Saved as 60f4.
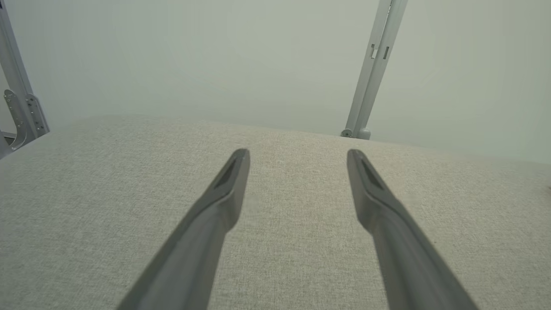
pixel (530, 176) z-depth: 16 inches
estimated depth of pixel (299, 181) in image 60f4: 12 inches
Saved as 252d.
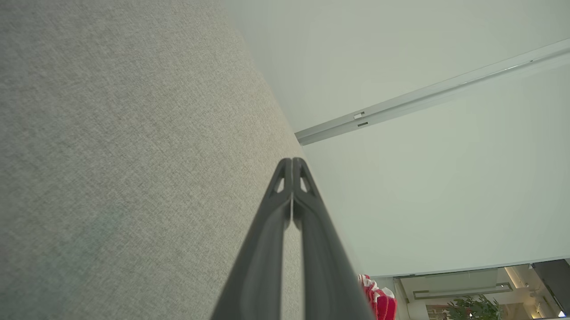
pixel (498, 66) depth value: 23 inches
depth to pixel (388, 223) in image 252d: 39 inches
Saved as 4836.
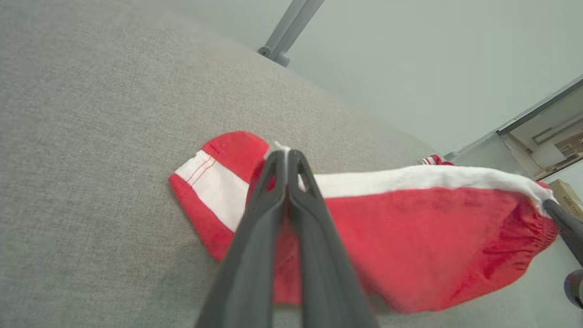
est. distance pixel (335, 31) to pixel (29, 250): 30 inches
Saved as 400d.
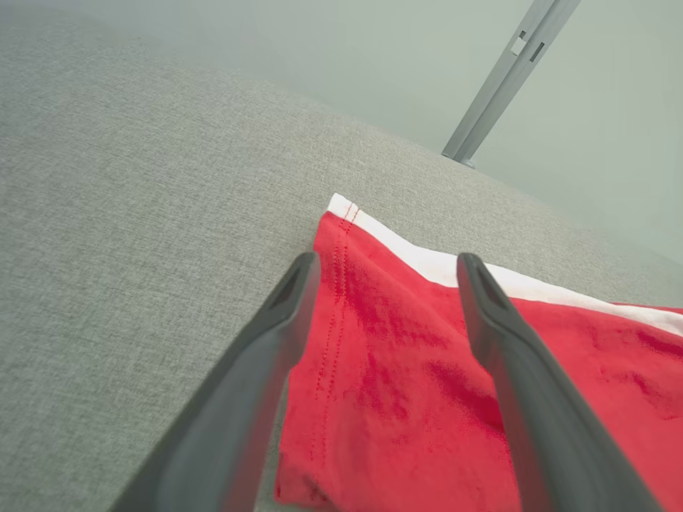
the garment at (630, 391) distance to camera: 8 inches
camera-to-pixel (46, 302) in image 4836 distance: 5 inches
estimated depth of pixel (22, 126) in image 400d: 8 inches
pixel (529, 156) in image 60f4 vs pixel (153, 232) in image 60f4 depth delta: 23 inches
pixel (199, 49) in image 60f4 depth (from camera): 26 inches
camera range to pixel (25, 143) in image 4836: 6 inches
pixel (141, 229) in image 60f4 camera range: 9 inches
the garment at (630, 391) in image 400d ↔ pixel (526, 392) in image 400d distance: 8 inches
